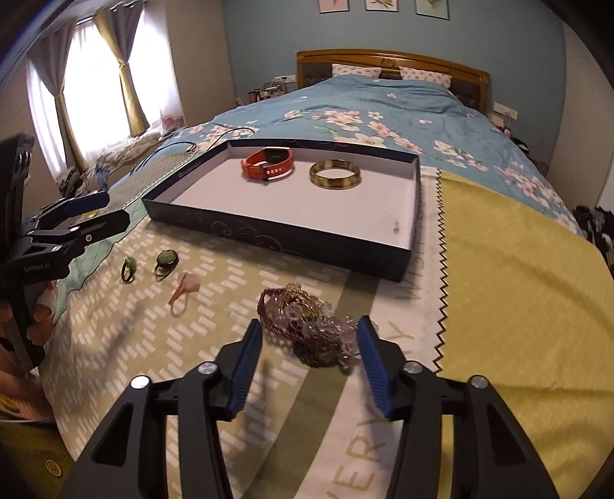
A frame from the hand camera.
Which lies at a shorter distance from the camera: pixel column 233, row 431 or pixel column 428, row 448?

pixel column 428, row 448

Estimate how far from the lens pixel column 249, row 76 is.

approximately 80.0 inches

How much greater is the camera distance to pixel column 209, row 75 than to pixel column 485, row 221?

approximately 63.1 inches

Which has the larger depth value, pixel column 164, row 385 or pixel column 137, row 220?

pixel column 137, row 220

